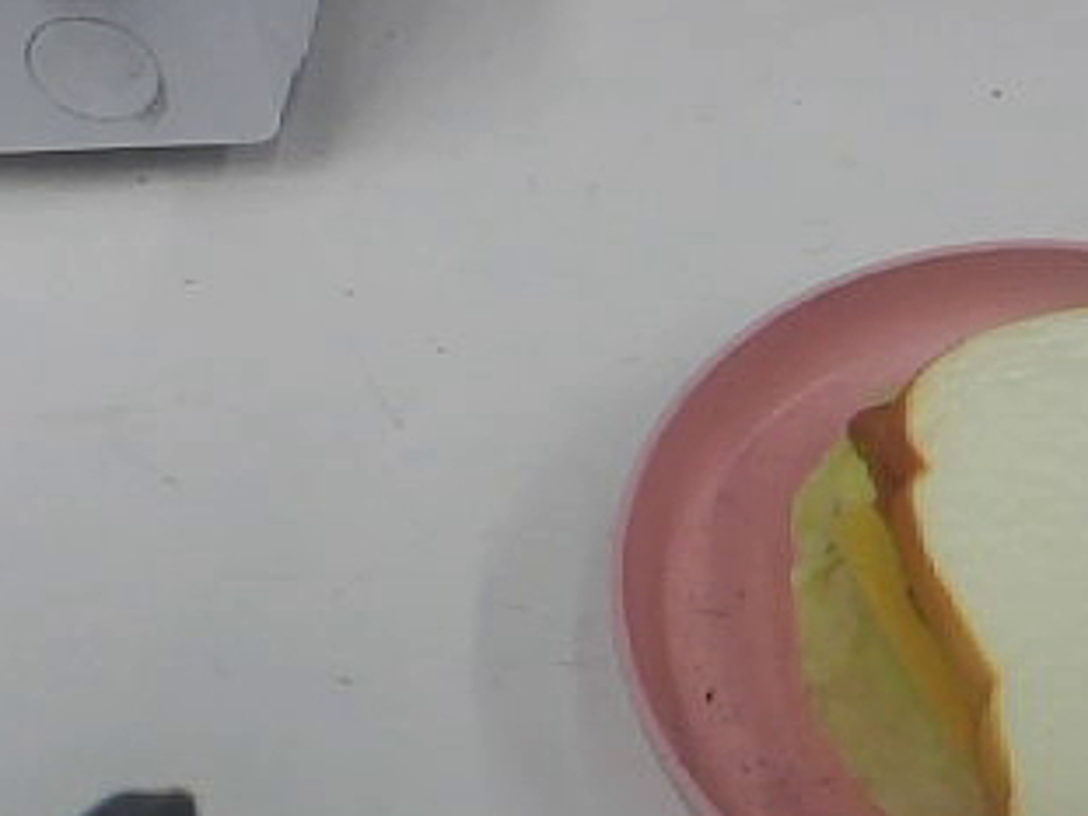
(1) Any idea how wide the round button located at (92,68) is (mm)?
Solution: 36 mm
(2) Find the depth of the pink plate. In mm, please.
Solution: 415 mm
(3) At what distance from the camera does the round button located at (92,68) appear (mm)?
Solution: 497 mm
